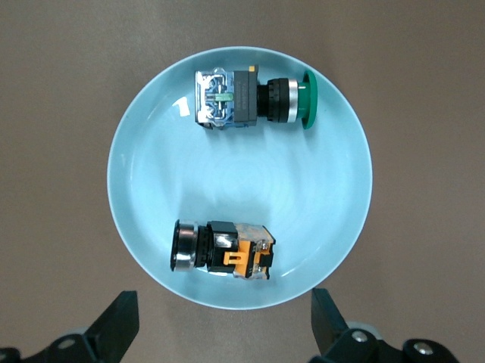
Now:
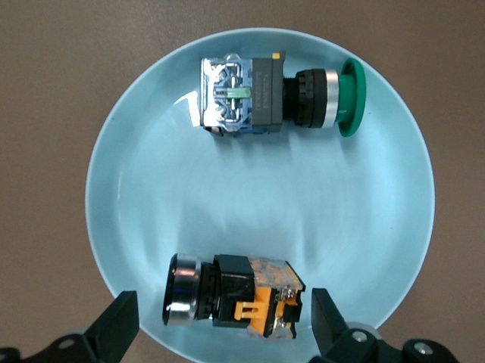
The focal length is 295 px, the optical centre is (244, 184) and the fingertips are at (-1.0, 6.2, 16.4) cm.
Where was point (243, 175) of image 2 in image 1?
[229, 159]
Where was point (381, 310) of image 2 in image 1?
[334, 260]
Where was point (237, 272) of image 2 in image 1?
[225, 231]
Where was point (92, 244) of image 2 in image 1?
[114, 215]
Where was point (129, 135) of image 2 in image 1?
[139, 129]
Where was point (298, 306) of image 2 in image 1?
[271, 255]
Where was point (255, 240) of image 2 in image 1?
[239, 210]
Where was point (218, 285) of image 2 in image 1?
[211, 241]
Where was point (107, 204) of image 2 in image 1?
[123, 184]
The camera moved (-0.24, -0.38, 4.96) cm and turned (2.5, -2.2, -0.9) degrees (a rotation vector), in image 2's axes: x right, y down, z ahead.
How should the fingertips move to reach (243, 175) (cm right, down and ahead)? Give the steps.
Same point in image 1: (229, 159)
Lens distortion: small
Without the rotation = (229, 159) rotated by (-2.5, 2.2, 0.9) degrees = (241, 172)
Parallax in y = 172 − 175 = -3 px, too small to triangulate
Estimated depth ≈ 17.0 cm
Right of the camera = (x − centre x) × depth ÷ focal length = (243 − 244) × 17.0 ÷ 295 = -0.1 cm
Down from the camera = (y − centre y) × depth ÷ focal length = (175 − 184) × 17.0 ÷ 295 = -0.5 cm
From the fingertips = (right, down, depth) − fingertips = (-0.1, -0.5, 17.0) − (-1.0, 6.2, 16.4) = (0.9, -6.7, 0.6) cm
Between the fingers? no
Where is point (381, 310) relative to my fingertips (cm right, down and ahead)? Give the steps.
Same point in image 1: (334, 260)
Lens distortion: small
Without the rotation = (334, 260) rotated by (-2.5, 2.2, 0.9) degrees = (346, 276)
Parallax in x = 346 − 381 = -35 px
Pixels from centre = 346 − 244 = 102 px
Depth = (focal length × move right − pixels from centre × move ahead) ÷ parallax = (295 × (-0.24) − 102 × 4.96) ÷ (-35) = (-70.8 − 505.92) ÷ (-35) = -576.72 ÷ (-35) = 16.5 cm
Right of the camera = (x − centre x) × depth ÷ focal length = (381 − 244) × 16.5 ÷ 295 = 7.7 cm
Down from the camera = (y − centre y) × depth ÷ focal length = (310 − 184) × 16.5 ÷ 295 = 7.0 cm
From the fingertips = (right, down, depth) − fingertips = (7.7, 7.0, 16.5) − (-1.0, 6.2, 16.4) = (8.7, 0.8, 0.1) cm
Between the fingers? no
